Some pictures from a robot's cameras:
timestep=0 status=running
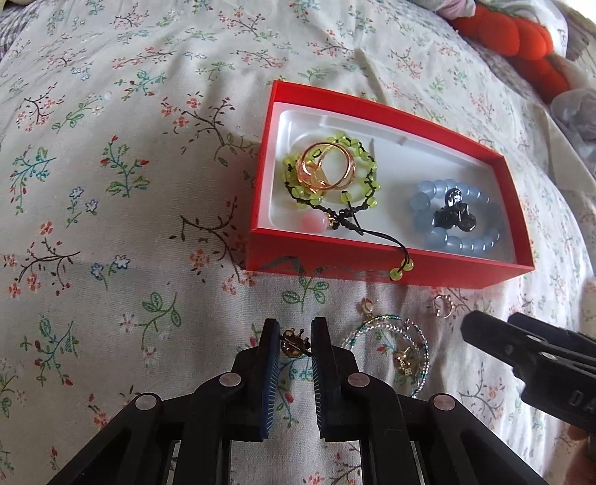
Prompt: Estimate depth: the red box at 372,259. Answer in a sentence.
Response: That's 12.3 centimeters.

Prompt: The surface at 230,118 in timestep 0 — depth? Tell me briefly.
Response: 17.3 centimeters.

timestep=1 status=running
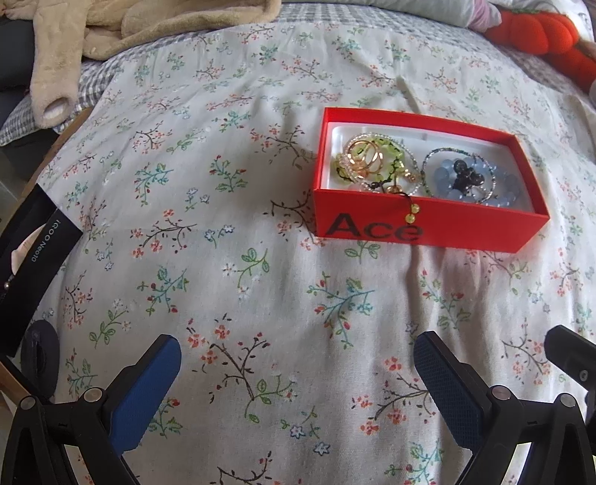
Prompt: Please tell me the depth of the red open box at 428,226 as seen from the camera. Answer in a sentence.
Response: That's 17.8 centimeters.

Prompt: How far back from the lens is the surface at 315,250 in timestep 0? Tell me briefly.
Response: Close to 11.6 centimeters.

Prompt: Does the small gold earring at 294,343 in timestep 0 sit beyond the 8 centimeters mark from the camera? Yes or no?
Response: Yes

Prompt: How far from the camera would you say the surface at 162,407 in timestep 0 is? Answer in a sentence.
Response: That's 6.3 centimeters.

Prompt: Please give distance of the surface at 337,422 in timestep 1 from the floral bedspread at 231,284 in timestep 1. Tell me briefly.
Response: Around 11.8 centimeters, point to point.

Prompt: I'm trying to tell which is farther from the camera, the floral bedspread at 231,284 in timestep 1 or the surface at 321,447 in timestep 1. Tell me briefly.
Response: The floral bedspread at 231,284 in timestep 1, by depth.

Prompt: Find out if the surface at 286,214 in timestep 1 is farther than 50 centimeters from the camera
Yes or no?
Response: No

